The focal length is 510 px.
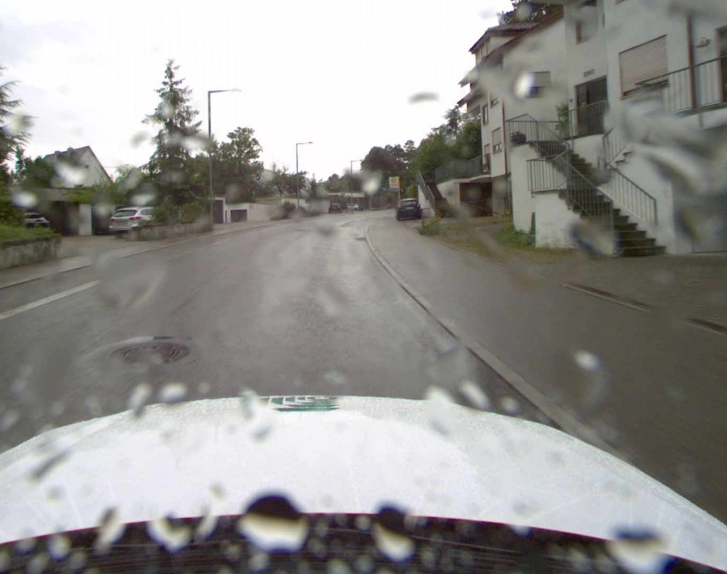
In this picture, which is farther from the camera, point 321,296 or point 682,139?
point 682,139

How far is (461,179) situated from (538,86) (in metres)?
7.68

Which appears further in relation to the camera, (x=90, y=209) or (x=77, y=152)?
(x=77, y=152)

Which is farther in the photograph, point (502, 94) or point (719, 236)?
point (502, 94)

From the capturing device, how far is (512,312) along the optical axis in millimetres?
7361

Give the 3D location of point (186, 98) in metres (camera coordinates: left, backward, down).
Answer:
(11.17, -29.50, -11.58)

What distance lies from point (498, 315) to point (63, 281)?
840 cm

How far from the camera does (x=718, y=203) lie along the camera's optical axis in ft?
43.1

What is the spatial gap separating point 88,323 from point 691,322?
7257mm

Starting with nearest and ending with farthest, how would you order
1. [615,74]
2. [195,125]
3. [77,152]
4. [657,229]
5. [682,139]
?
[682,139] < [657,229] < [615,74] < [195,125] < [77,152]

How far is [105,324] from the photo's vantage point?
6615 millimetres

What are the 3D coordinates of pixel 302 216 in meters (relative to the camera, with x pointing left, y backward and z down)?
(7.01, -55.91, -7.80)

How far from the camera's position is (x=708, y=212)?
42.9ft

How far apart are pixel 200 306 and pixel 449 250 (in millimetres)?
9211

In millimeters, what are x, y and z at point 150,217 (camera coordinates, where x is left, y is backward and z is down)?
(10129, -22756, -3182)

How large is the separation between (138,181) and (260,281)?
901 inches

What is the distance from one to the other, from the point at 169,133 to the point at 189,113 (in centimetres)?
185

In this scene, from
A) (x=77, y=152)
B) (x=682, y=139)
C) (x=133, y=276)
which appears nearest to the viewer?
(x=133, y=276)

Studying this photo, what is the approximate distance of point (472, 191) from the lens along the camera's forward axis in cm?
3482

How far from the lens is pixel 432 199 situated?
115 feet

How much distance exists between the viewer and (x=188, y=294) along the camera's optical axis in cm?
889

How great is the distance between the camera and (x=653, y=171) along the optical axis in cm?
1353

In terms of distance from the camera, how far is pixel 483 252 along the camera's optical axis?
14653 millimetres
